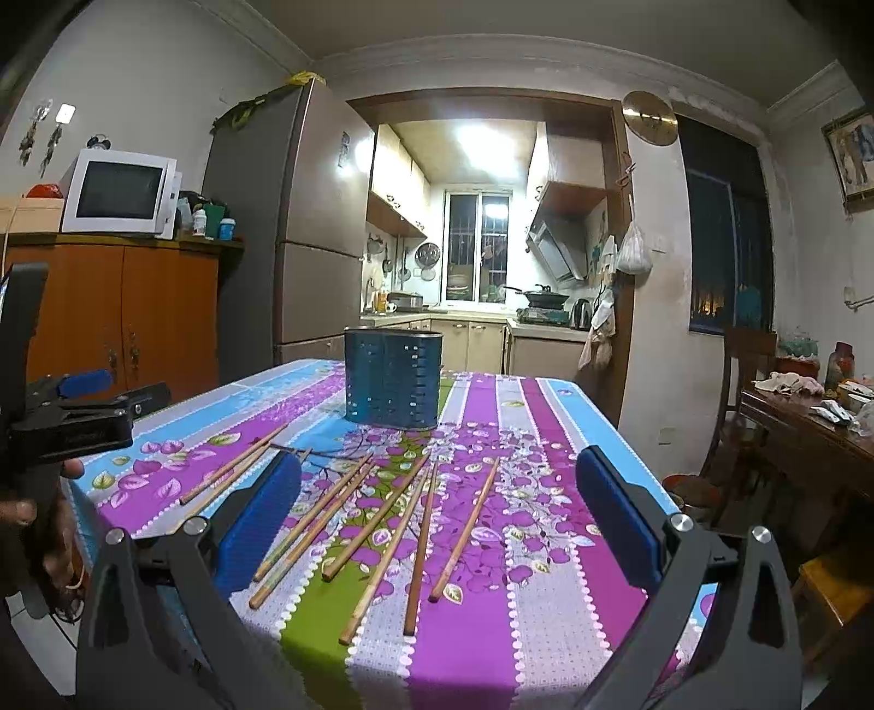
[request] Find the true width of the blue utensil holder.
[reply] Around 13.9 centimetres.
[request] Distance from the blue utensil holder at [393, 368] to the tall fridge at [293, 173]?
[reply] Around 91.0 centimetres.
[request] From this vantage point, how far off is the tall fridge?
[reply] Around 93.7 centimetres.
